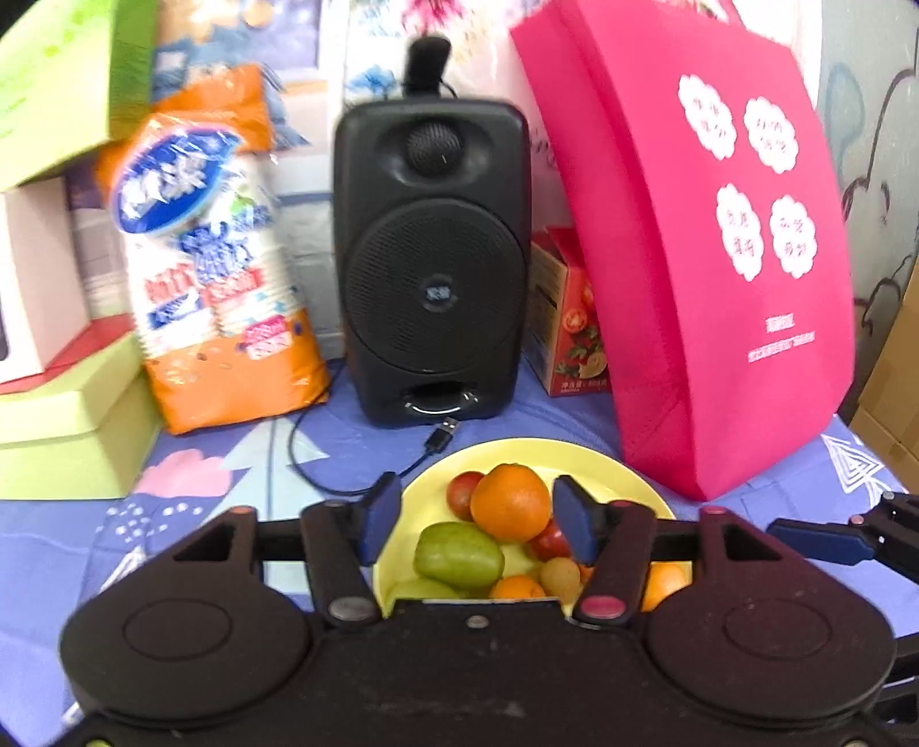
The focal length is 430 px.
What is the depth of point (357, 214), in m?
0.232
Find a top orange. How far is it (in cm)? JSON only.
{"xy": [510, 503], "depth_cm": 21.2}
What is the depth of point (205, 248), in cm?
25.0
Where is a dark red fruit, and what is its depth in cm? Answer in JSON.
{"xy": [464, 492], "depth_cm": 24.3}
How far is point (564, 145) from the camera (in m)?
0.271
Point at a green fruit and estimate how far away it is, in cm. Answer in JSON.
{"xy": [458, 554], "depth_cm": 20.4}
